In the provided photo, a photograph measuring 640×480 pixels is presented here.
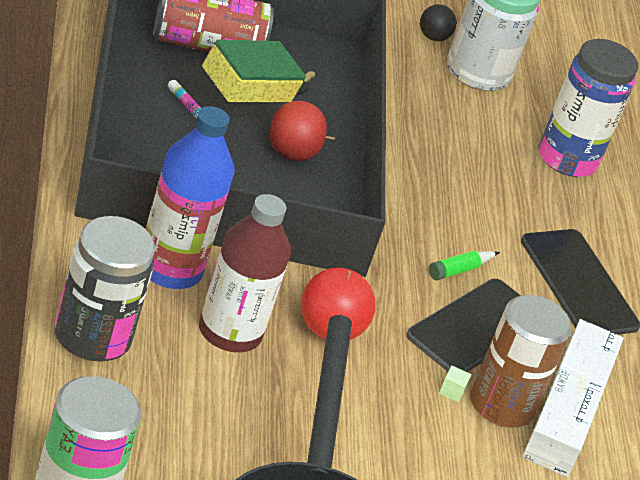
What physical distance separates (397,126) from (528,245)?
0.217 meters

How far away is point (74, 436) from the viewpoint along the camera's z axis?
78.79 inches

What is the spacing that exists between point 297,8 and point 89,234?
60.5cm

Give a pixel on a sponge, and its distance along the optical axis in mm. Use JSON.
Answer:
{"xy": [253, 71], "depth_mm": 2441}

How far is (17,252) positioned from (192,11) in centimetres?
76.9

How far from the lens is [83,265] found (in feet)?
7.059

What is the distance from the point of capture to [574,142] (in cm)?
258.6

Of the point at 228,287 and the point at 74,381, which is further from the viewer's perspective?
the point at 228,287

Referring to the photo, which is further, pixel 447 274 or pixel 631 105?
pixel 631 105

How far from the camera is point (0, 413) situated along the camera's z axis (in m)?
3.006

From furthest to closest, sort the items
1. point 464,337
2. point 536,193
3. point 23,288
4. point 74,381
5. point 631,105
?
point 23,288 → point 631,105 → point 536,193 → point 464,337 → point 74,381

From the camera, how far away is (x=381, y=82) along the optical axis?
8.329 feet

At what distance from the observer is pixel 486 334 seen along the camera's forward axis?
2375 millimetres

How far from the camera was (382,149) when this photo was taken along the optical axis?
2.447 metres

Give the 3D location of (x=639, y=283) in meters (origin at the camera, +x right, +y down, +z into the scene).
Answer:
(0.337, 0.046, 2.512)

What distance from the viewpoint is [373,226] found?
2.363 metres

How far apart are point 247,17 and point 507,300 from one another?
0.434 metres

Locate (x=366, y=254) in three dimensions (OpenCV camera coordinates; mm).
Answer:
(47, 15, 2387)
